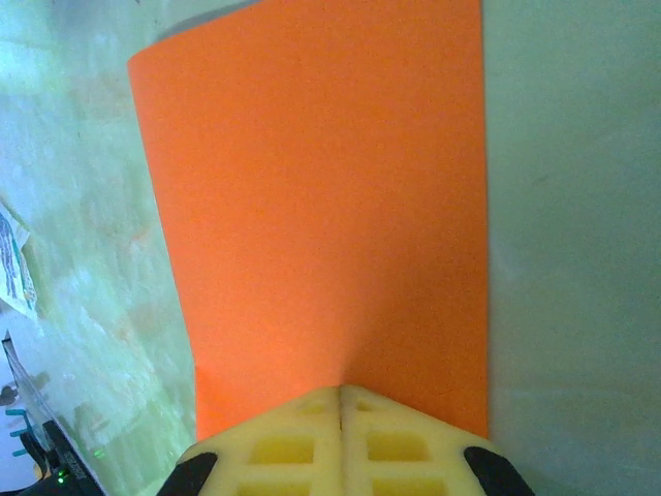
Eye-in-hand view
Camera distance of the spot at column 69, row 228 in cm? Number only.
21.1
Could you estimate how far the spot at column 160, row 250 is from the camera in cm? Number only.
14.2
dist the spot at column 370, row 96 to the spot at column 69, row 228 in cm? Number only.
20.4
Looking at this photo, what's the depth of the spot at column 482, row 79 in cm? Number only.
5.7
Compute the depth of the spot at column 362, row 318 in camera coordinates. Use cm. Number only.
8.5
Let me know the depth of the spot at column 197, row 171. Use cm. Number only.
11.1
Determine whether the spot at column 356, row 428 is positioned at a distance of less than 3.9 cm from the camera.
nope
